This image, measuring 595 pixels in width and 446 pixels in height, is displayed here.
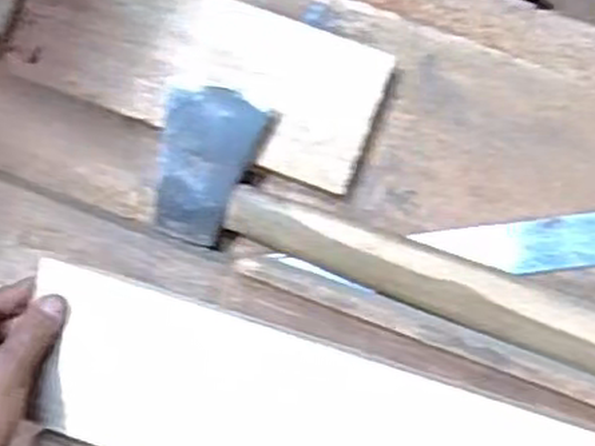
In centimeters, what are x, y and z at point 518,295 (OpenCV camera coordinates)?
(14.9, 4.9, 58.5)

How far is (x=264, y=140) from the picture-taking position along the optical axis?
61.1 cm

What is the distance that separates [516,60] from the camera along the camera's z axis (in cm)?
62.4

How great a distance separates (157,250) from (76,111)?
0.478 feet

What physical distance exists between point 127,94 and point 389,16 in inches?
7.99

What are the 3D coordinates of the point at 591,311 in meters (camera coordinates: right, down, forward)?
(0.199, 0.060, 0.588)

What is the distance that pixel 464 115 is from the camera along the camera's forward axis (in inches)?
24.69

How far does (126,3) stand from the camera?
63.8 cm

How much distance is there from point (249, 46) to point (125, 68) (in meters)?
0.095

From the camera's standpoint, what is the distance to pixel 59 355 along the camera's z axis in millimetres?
562

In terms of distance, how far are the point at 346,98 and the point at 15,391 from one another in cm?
29.3

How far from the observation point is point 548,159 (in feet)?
2.028

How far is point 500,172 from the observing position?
62.3 cm

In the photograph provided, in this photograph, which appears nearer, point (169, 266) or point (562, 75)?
point (169, 266)

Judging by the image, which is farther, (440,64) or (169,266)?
(440,64)

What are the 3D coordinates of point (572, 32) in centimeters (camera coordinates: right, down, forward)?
(20.7, -14.3, 65.1)

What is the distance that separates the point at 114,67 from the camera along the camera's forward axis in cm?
63.4

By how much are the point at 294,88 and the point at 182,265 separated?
0.489 ft

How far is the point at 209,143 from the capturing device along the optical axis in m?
0.600

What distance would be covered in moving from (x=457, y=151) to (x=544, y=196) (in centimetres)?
6.9
